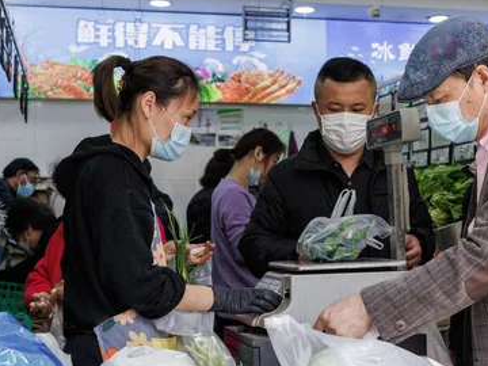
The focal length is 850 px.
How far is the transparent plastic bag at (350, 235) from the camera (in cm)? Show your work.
Edge pixels: (297, 240), (390, 234)
Actual size ~ 27.7 cm
Size in pixels = sqrt((390 - 297)**2 + (240 - 234)**2) = 93 px
Depth = focal length * actual size / size in pixels = 850 * 27.7 / 93 = 253.2 cm
